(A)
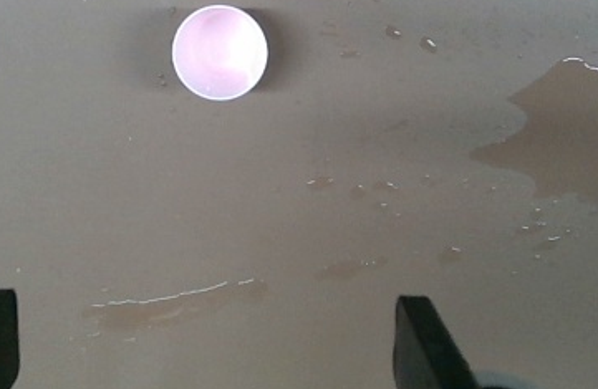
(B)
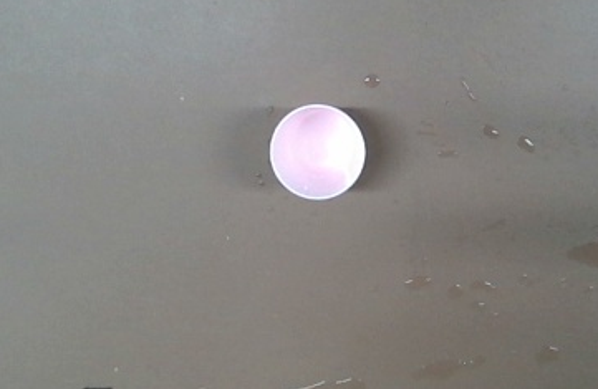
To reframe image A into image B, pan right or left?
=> Left.
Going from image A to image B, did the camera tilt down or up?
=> Up.
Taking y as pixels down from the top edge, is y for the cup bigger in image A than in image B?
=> No.
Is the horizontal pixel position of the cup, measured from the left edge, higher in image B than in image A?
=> Yes.
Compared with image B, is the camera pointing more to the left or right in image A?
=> Right.
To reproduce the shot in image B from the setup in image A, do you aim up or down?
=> Up.
